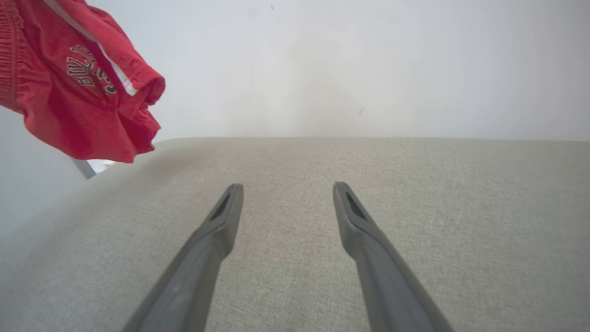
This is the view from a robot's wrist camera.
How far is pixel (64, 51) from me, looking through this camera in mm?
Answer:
234 mm
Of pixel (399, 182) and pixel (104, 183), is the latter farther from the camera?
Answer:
yep
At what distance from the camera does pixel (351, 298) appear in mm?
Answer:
170 mm
